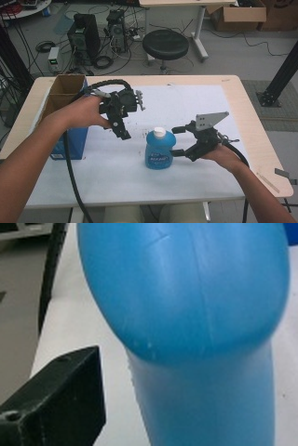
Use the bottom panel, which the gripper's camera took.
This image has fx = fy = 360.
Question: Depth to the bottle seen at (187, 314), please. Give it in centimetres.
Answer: 7.1 centimetres

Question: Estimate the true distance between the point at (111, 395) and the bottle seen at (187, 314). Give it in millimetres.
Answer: 202 millimetres

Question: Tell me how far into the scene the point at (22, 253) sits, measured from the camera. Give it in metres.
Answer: 2.098 metres

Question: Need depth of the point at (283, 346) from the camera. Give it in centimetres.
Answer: 26.9 centimetres

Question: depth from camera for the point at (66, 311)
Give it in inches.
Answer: 14.3 inches

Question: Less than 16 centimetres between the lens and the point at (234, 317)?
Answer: yep

